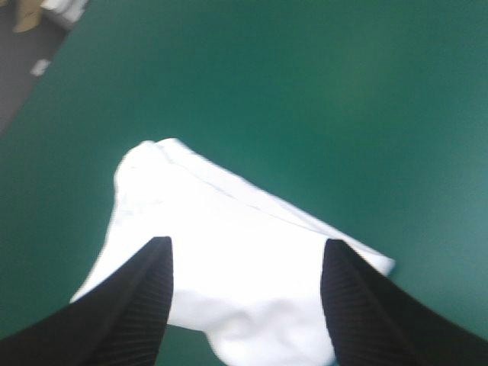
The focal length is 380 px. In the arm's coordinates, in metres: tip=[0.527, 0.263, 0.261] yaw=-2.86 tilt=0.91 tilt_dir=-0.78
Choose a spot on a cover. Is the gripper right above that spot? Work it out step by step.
Cover: pixel (221, 244)
Spot straight below the gripper: (375, 299)
Offset right in the picture ~ -0.122 m
Offset up in the picture ~ 0.045 m
Picture right, in the arm's axes = (cos(yaw), sin(yaw)) = (cos(-2.86), sin(-2.86)) = (-0.961, -0.278)
Picture up, in the arm's axes = (-sin(yaw), cos(yaw)) = (0.278, -0.961)
Move = offset right * picture right + offset up * picture up = -0.122 * (-0.961, -0.278) + 0.045 * (0.278, -0.961) = (0.130, -0.009) m
New position = tip + move = (0.527, 0.263) + (0.130, -0.009) = (0.657, 0.254) m
Length of the move = sqrt(0.130**2 + (-0.009)**2) = 0.130 m
Lined up (within 0.02 m)? 0.130 >= 0.02, so no
